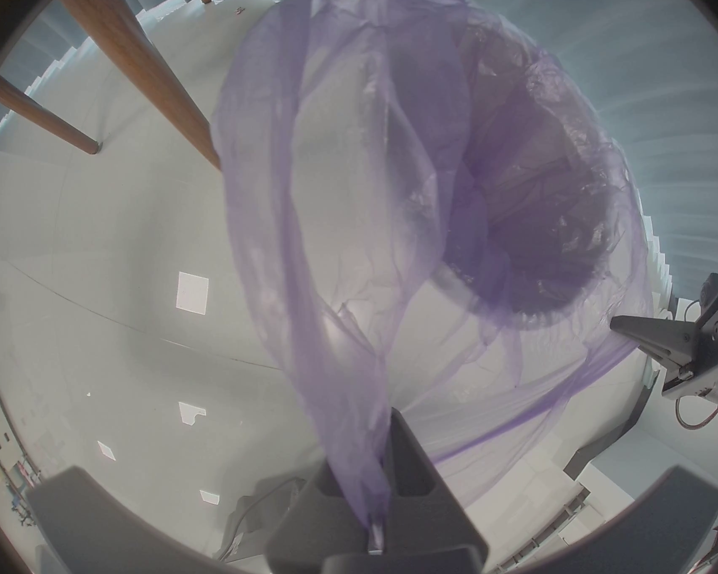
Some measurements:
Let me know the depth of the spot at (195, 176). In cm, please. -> ~29.0 cm
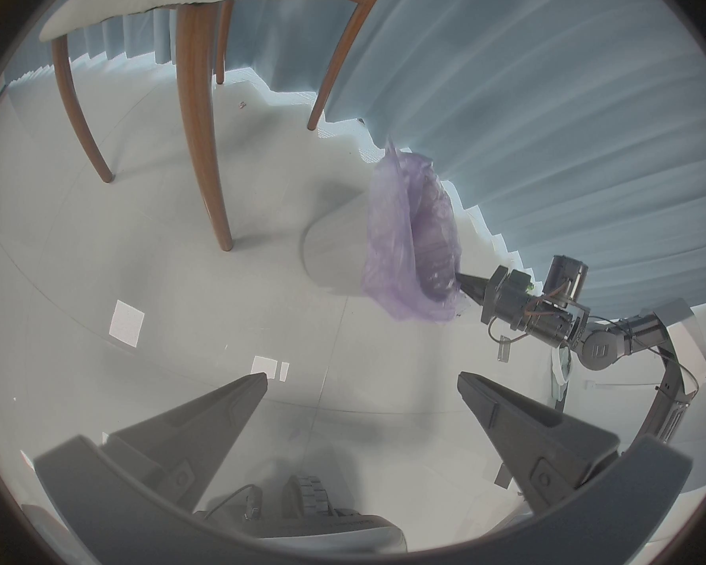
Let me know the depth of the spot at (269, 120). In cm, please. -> ~46.5 cm
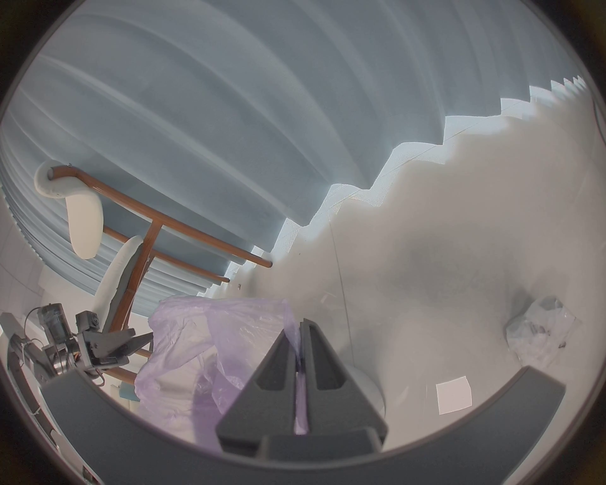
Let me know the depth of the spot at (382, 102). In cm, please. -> ~27.9 cm
